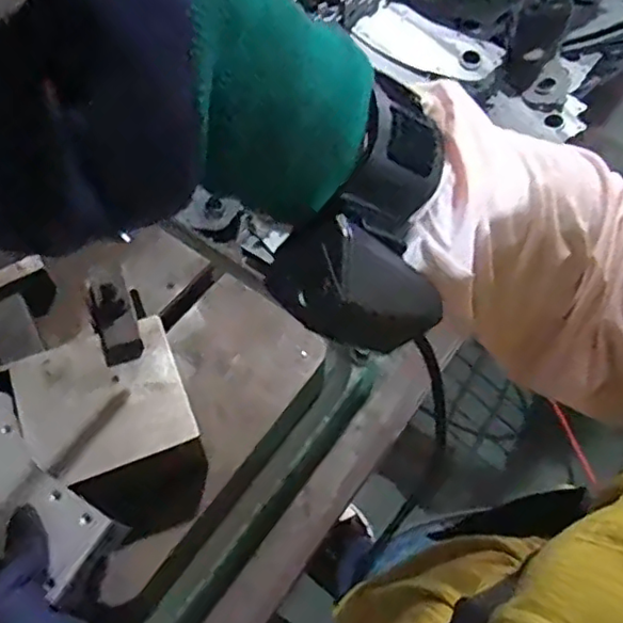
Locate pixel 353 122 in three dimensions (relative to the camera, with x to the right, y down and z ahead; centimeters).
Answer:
(1.3, -6.1, 20.8)

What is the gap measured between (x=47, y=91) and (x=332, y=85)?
0.276ft

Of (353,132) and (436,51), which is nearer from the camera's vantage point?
(353,132)

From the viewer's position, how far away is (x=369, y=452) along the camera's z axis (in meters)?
0.665

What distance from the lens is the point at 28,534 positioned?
44.9 centimetres

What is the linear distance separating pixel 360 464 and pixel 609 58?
63.0 cm

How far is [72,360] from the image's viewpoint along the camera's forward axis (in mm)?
537

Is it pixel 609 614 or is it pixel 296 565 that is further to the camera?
pixel 296 565

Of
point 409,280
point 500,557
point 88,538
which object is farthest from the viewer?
point 88,538

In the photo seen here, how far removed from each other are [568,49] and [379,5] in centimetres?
24.5

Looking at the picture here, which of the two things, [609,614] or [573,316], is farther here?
[573,316]

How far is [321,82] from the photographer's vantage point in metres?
0.198

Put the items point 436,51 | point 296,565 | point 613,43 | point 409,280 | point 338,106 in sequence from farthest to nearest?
point 613,43
point 436,51
point 296,565
point 409,280
point 338,106

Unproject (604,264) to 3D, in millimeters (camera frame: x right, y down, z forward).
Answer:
(126, -21, 286)

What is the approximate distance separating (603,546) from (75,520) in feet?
1.131

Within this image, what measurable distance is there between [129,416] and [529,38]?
700mm

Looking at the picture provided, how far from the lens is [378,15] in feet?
2.550

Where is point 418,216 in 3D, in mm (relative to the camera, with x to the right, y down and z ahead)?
(39, -35, 240)

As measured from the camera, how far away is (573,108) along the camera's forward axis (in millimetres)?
773

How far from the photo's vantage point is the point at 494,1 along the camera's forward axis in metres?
0.767

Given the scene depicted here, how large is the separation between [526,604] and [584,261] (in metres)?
0.140

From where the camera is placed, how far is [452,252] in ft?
0.802

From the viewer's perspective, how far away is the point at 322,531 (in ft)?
2.040
